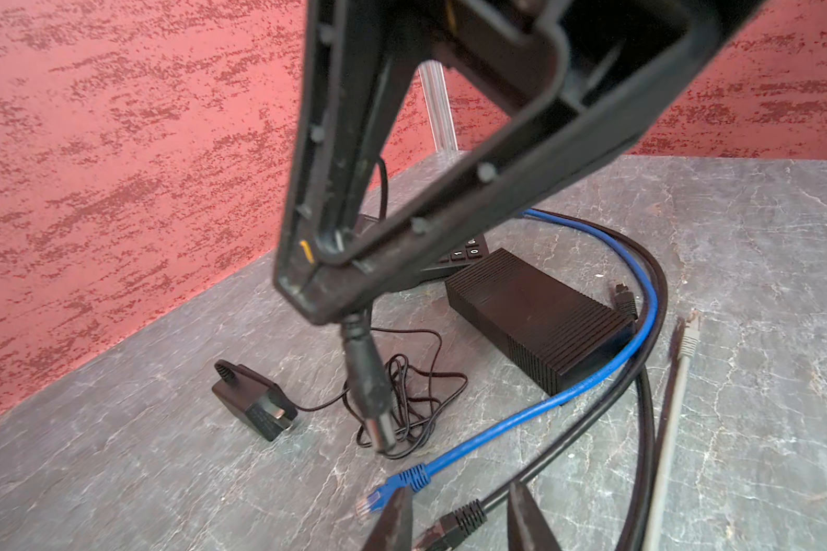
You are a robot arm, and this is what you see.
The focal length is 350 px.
Operator: If the gripper pulled the adapter at (252, 399) sideways toward itself, which way would the adapter at (252, 399) slide, left or right, from the camera's view?
Robot: right
Operator: Setting something down next to the black plug at (439, 538) but not between the adapter at (252, 399) and the black plug at (439, 538), which side of the black plug at (439, 538) should it go, right or left?
Robot: right
